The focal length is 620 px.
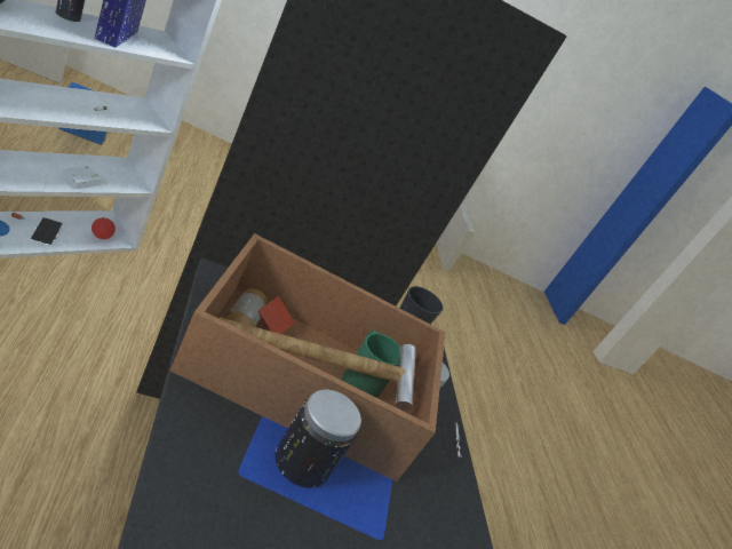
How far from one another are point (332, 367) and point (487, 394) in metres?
1.627

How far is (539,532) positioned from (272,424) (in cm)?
150.5

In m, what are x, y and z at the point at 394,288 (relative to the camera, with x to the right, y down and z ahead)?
(0.073, 0.037, 1.633)

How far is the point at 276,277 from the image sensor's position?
110.9 cm

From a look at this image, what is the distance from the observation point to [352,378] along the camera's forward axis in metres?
1.045

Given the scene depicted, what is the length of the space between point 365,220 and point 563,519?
1388mm

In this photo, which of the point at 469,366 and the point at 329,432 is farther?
the point at 469,366

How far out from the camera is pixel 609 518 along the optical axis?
230.7 cm

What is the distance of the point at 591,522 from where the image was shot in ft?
7.378

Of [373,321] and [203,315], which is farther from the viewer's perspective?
[373,321]

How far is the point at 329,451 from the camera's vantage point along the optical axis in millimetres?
819

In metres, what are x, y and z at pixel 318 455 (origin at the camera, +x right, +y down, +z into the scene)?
(-0.063, 0.239, 0.823)

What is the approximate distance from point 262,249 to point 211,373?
10.28 inches

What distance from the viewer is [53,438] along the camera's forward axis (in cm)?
156.9

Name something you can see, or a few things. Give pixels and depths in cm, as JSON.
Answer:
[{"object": "hammer", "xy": [347, 360], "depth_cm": 97.1}, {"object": "jar", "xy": [318, 438], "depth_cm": 81.1}, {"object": "tile", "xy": [276, 316], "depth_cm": 106.9}]

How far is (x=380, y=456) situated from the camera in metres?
0.934

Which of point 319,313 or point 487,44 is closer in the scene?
point 319,313

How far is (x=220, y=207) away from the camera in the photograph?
1.465 metres
